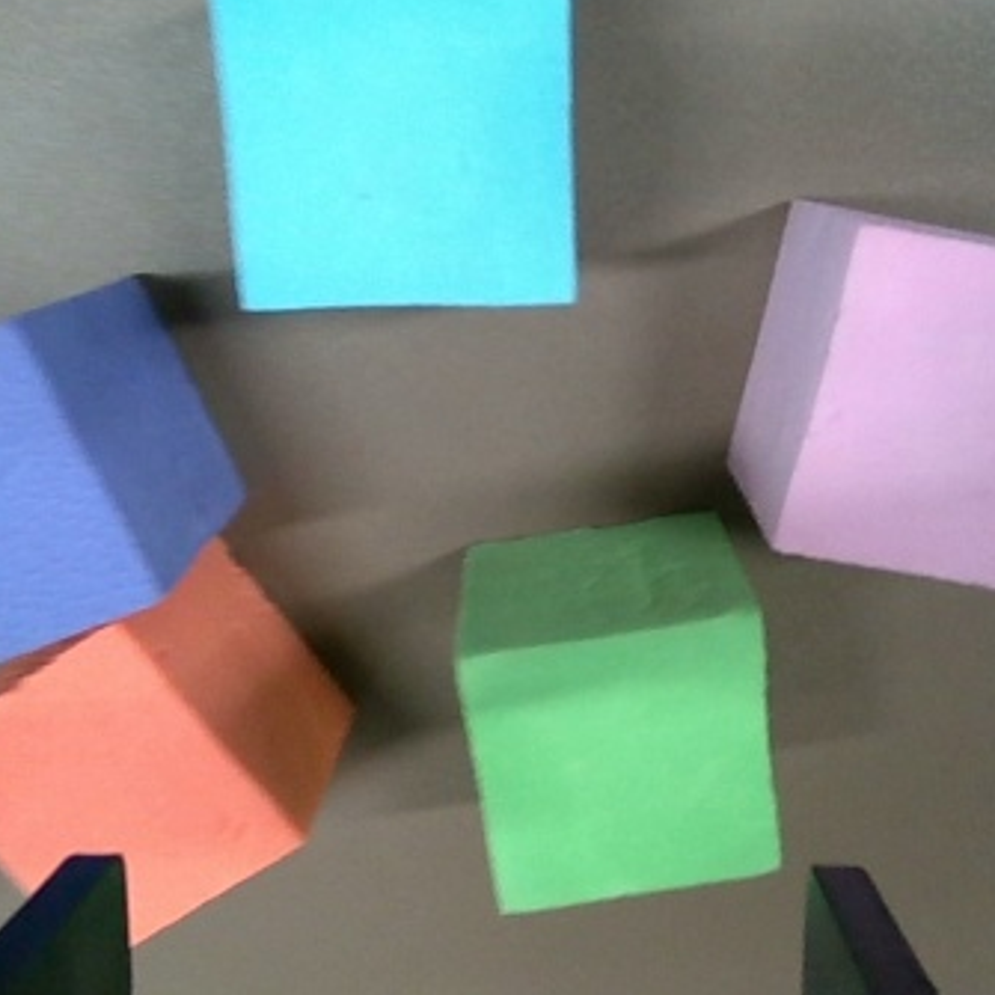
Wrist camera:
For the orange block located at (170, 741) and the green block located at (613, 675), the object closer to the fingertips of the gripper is the green block.
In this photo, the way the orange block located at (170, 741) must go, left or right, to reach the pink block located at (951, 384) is right.
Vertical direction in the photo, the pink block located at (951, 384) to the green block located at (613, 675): down.
